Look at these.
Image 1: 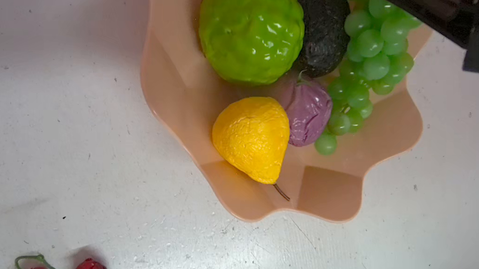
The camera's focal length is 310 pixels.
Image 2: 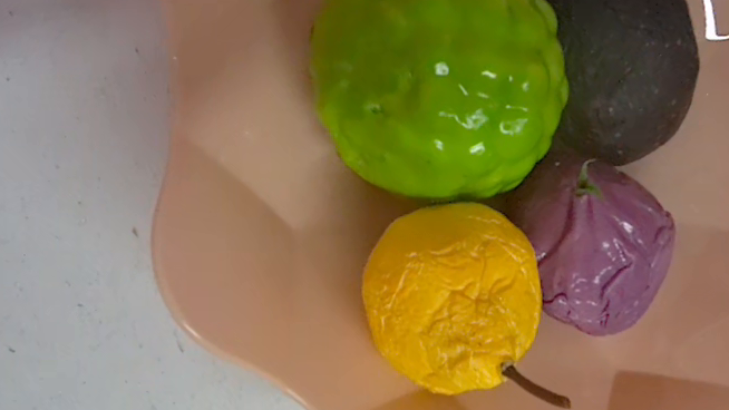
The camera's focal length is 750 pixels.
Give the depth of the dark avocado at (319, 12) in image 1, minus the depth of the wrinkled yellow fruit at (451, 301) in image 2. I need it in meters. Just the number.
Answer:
0.032
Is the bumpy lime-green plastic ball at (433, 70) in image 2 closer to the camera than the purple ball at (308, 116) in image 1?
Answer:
yes
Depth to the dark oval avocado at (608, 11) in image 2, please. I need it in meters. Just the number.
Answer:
0.231
